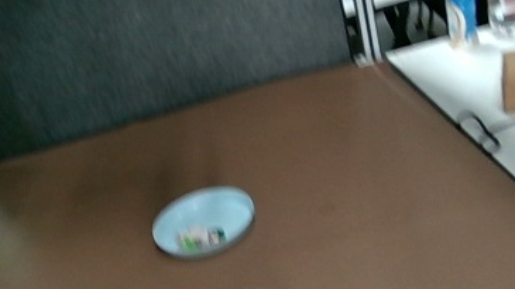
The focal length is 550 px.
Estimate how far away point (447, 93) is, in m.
1.167
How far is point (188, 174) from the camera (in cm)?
118.6
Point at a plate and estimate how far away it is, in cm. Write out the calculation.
Location: (206, 222)
Opposite edges: (158, 245), (250, 199)
Size in pixels = √((250 - 158)² + (245 - 199)²) = 103 px
Real size ≈ 18.2 cm
Distance = focal length × real size / size in pixels = 550 × 18.2 / 103 = 97.2 cm
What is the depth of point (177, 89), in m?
1.578
